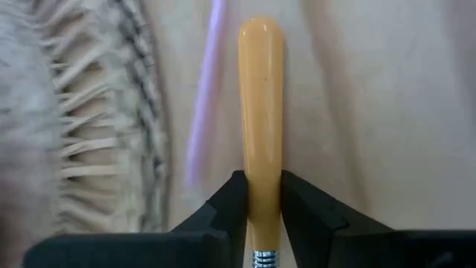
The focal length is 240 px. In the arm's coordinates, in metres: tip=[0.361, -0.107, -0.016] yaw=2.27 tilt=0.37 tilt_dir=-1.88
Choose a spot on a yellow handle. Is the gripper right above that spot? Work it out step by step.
Yellow handle: pixel (259, 97)
Spot straight below the gripper: (262, 178)
Gap right in the image ≈ 0.003 m
Gap up in the image ≈ 0.033 m
Image right, in the arm's axes = (cos(yaw), sin(yaw)) = (cos(2.27), sin(2.27)) = (-0.644, 0.765)
Image up, in the arm's axes = (-sin(yaw), cos(yaw)) = (-0.765, -0.644)
Move = gap right × image right + gap up × image up = 0.003 × (-0.644, 0.765) + 0.033 × (-0.765, -0.644) = (-0.027, -0.019) m
Target = tip + move = (0.361, -0.107) + (-0.027, -0.019) = (0.334, -0.126) m
Distance to move = √((-0.027)² + (-0.019)²) = 0.033 m
Lined up (within 0.02 m)? 0.033 ≥ 0.02, so no
